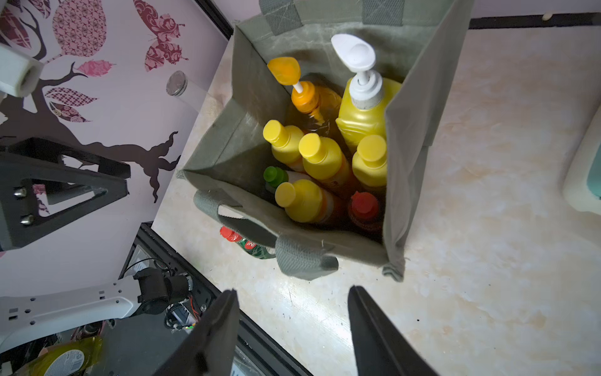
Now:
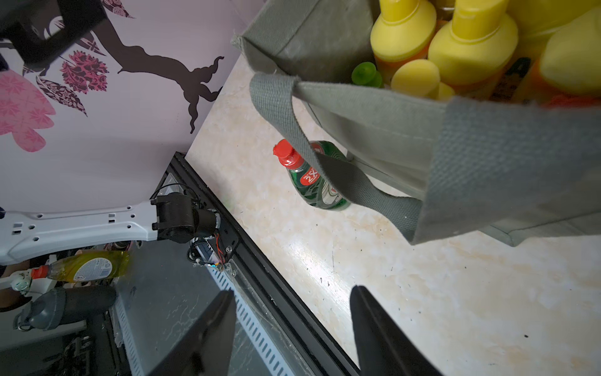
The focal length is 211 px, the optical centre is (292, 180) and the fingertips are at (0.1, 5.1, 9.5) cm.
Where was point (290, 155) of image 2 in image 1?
[232, 234]
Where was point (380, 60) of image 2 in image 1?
[280, 161]
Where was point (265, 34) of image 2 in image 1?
[201, 161]
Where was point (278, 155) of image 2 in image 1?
[224, 235]
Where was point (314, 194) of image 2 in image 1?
[259, 251]
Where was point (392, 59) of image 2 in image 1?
[285, 163]
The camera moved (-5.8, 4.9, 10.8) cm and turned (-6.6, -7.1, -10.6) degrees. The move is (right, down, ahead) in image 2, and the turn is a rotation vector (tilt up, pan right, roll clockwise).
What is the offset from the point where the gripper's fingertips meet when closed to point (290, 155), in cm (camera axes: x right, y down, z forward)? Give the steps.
Same point in image 1: (232, 234)
Lens distortion: small, but non-square pixels can throw off triangulation
Estimated depth ≈ 22.2 cm
Right of the camera ≈ -0.3 cm
Down from the camera ≈ -2.5 cm
From the fingertips = (right, down, depth) - fingertips = (-0.3, -2.5, 22.2) - (0.1, 5.1, 9.5) = (-0.4, -7.6, 12.7) cm
Between the fingers? no
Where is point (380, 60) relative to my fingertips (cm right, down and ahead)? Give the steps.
Same point in image 1: (280, 161)
Lens distortion: small, but non-square pixels can throw off triangulation
Estimated depth ≈ 20.9 cm
Right of the camera ≈ 8.8 cm
Down from the camera ≈ -11.1 cm
From the fingertips = (right, down, depth) - fingertips = (8.8, -11.1, 20.9) - (0.1, 5.1, 9.5) = (8.7, -16.2, 11.4) cm
Between the fingers? no
